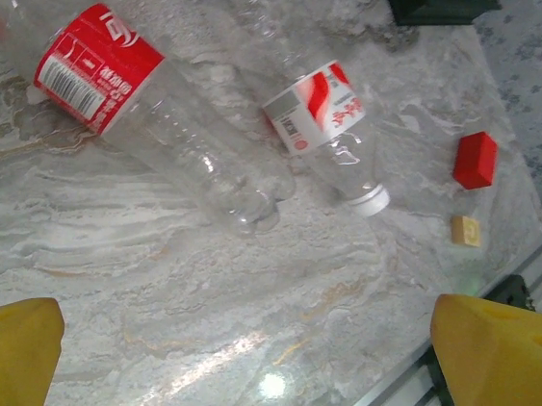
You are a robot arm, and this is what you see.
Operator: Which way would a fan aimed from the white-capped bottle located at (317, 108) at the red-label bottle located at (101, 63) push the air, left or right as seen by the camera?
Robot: left
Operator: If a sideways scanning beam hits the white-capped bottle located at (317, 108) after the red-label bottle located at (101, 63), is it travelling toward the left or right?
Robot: right
